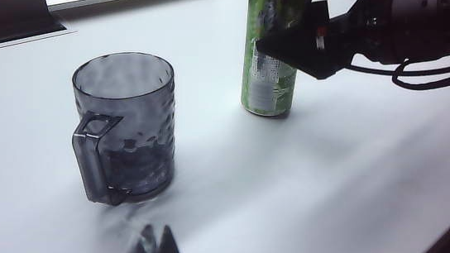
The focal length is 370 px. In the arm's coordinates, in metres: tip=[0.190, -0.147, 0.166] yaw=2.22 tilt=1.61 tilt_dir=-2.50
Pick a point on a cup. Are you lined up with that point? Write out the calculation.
Cup: pixel (123, 127)
Where the gripper would land if it went straight down: below the picture
Offset right in the picture ~ -0.042 m
Offset up in the picture ~ 0.150 m
Picture right, in the arm's axes = (cos(yaw), sin(yaw)) = (cos(2.22), sin(2.22)) = (-0.605, 0.797)
Picture up, in the arm's axes = (-sin(yaw), cos(yaw)) = (-0.797, -0.605)
Move = offset right * picture right + offset up * picture up = -0.042 * (-0.605, 0.797) + 0.150 * (-0.797, -0.605) = (-0.094, -0.124) m
New position = tip + move = (0.190, -0.147) + (-0.094, -0.124) = (0.096, -0.271) m
Length of the move = sqrt((-0.094)**2 + (-0.124)**2) = 0.156 m
Lined up (within 0.02 m)? 0.156 >= 0.02, so no
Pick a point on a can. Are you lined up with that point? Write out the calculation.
Can: pixel (269, 88)
Where the gripper would land if it went straight down: below the picture
Offset right in the picture ~ 0.080 m
Offset up in the picture ~ 0.274 m
Picture right, in the arm's axes = (cos(yaw), sin(yaw)) = (cos(2.22), sin(2.22)) = (-0.605, 0.797)
Picture up, in the arm's axes = (-sin(yaw), cos(yaw)) = (-0.797, -0.605)
Move = offset right * picture right + offset up * picture up = 0.080 * (-0.605, 0.797) + 0.274 * (-0.797, -0.605) = (-0.267, -0.102) m
New position = tip + move = (0.190, -0.147) + (-0.267, -0.102) = (-0.077, -0.249) m
Length of the move = sqrt((-0.267)**2 + (-0.102)**2) = 0.286 m
Lined up (within 0.02 m)? 0.286 >= 0.02, so no
